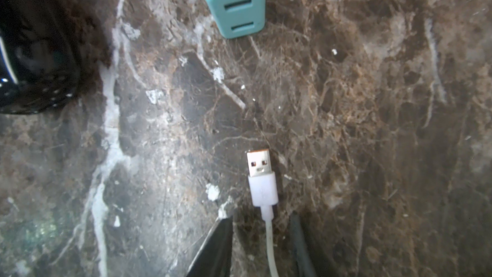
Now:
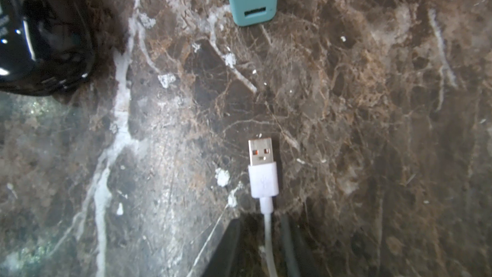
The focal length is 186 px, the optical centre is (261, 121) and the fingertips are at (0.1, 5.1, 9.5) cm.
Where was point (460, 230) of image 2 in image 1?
[434, 241]
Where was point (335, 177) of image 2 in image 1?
[320, 192]
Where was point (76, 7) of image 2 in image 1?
[55, 23]
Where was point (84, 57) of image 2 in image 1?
[68, 76]
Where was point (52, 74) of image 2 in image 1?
[38, 95]
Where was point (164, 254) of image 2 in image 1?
[160, 262]
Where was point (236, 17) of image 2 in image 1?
[223, 31]
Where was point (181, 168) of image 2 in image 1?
[173, 184]
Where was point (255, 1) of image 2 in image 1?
[241, 18]
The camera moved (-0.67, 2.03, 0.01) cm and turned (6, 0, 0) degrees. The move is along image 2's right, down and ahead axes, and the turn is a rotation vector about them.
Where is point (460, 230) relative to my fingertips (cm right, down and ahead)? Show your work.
Match in image 1: (434, 241)
Lens distortion: small
With the camera's turn undone = (434, 241) rotated by (-6, 0, 0) degrees = (448, 271)
Disparity in y = 271 − 230 = 41 px
Pixels from centre = 271 − 121 = 150 px
Depth = (focal length × move down − pixels from centre × move ahead) / disparity = (186 × 2.03 − 150 × 0.01) / 41 = (377.58 − 1.5) / 41 = 376.08 / 41 = 9.2 cm
Right of the camera ≈ 9.8 cm
Down from the camera ≈ 5.0 cm
Offset = (right, down, depth) − fingertips = (9.8, 5.0, 9.2) − (0.1, 5.1, 9.5) = (9.7, -0.1, -0.3) cm
Between the fingers? no
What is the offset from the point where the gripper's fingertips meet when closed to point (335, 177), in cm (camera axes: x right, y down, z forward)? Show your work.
Match in image 1: (320, 192)
Lens distortion: small
With the camera's turn undone = (320, 192) rotated by (-6, 0, 0) degrees = (323, 215)
Disparity in y = 215 − 177 = 38 px
Pixels from centre = 215 − 121 = 94 px
Depth = (focal length × move down − pixels from centre × move ahead) / disparity = (186 × 2.03 − 94 × 0.01) / 38 = (377.58 − 0.94) / 38 = 376.64 / 38 = 9.9 cm
Right of the camera ≈ 3.9 cm
Down from the camera ≈ 2.8 cm
Offset = (right, down, depth) − fingertips = (3.9, 2.8, 9.9) − (0.1, 5.1, 9.5) = (3.8, -2.3, 0.4) cm
Between the fingers? no
